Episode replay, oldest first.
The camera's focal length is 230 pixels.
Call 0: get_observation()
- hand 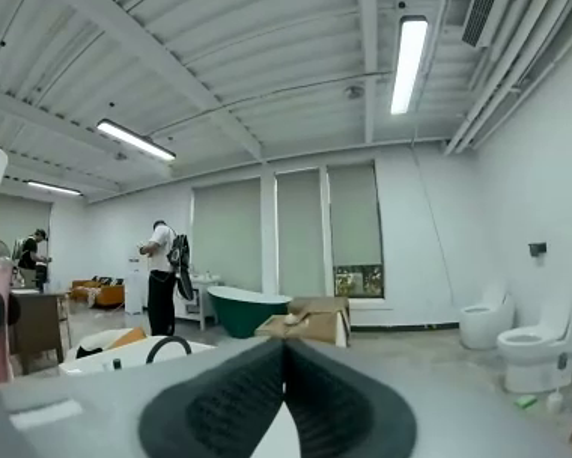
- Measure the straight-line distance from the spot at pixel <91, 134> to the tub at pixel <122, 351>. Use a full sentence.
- Taking depth into account, the spot at pixel <91, 134> and the tub at pixel <122, 351> are 3.23 m apart.
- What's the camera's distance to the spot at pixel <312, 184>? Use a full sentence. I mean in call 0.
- The depth of the spot at pixel <312, 184> is 3.82 m.
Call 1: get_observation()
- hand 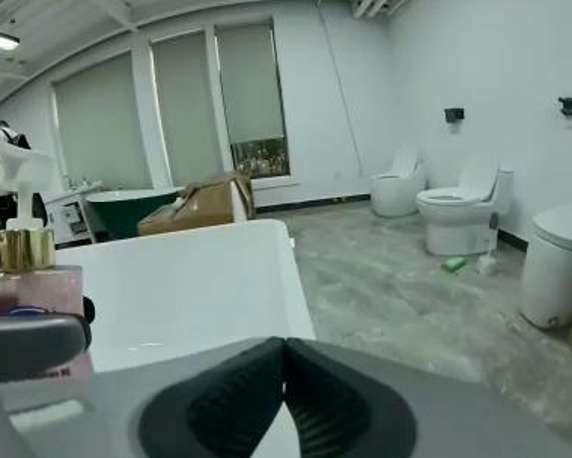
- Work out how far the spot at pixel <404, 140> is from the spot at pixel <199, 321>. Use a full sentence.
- The straight-line distance between the spot at pixel <404, 140> and the spot at pixel <199, 321> is 3.25 m.
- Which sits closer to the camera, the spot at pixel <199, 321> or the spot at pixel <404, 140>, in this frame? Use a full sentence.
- In the comparison between the spot at pixel <199, 321> and the spot at pixel <404, 140>, the closer to the camera is the spot at pixel <199, 321>.
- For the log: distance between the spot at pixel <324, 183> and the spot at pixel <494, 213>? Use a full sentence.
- The straight-line distance between the spot at pixel <324, 183> and the spot at pixel <494, 213> is 2.21 m.
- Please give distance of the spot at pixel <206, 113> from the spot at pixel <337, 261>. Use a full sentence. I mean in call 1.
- distance from the spot at pixel <206, 113> to the spot at pixel <337, 261> is roughly 2.60 m
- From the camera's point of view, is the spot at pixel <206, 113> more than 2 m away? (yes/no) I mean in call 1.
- Yes.
